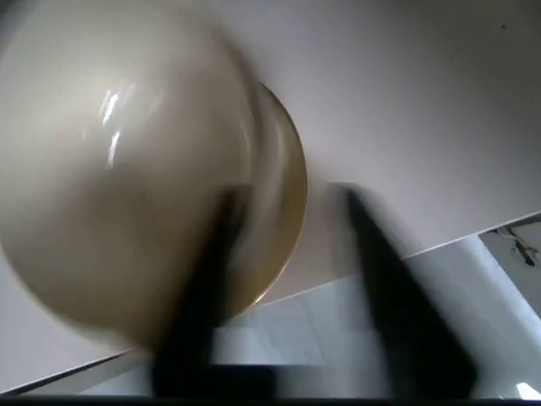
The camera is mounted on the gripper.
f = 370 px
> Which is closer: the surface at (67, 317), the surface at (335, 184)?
the surface at (67, 317)
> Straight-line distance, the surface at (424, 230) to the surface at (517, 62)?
0.087 meters
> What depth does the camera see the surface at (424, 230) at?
0.174 meters
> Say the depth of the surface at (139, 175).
0.167 meters
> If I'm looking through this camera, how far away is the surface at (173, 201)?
0.165 meters
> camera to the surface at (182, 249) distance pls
0.165 meters
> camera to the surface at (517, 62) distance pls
0.169 meters
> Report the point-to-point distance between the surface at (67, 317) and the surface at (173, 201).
0.062 meters
